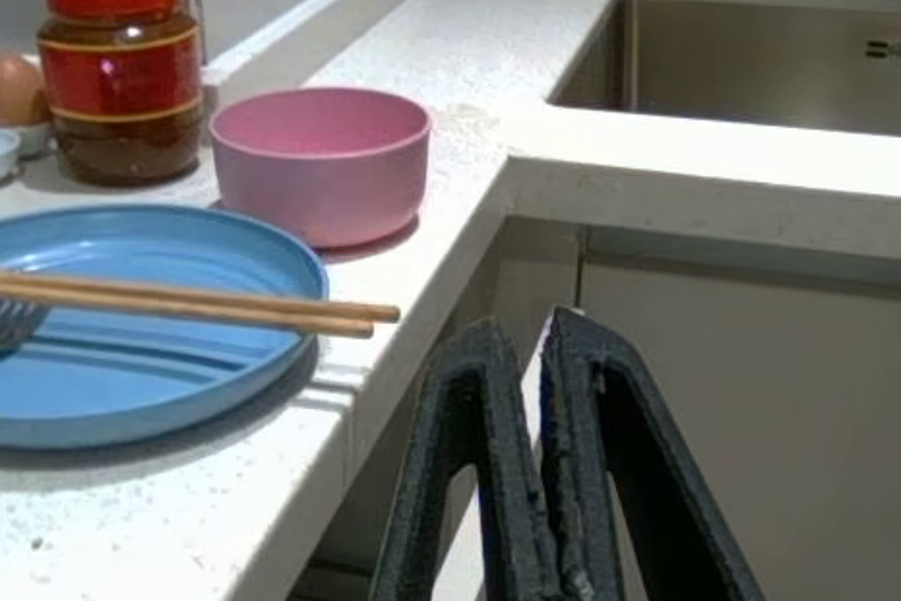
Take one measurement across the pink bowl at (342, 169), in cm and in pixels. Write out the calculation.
Physical span ≈ 10.5 cm
Edges: (216, 169), (427, 169)
Span in the image = 427 - 216 = 211 px
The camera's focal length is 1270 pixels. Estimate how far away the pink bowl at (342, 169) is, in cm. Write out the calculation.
Depth = focal length · physical span / span in the image = 1270 · 10.5 / 211 = 63.2 cm
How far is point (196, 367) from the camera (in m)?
0.52
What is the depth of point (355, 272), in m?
0.62
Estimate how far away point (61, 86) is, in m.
0.69
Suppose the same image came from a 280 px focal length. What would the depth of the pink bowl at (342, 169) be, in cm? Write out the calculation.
Depth = focal length · physical span / span in the image = 280 · 10.5 / 211 = 13.9 cm
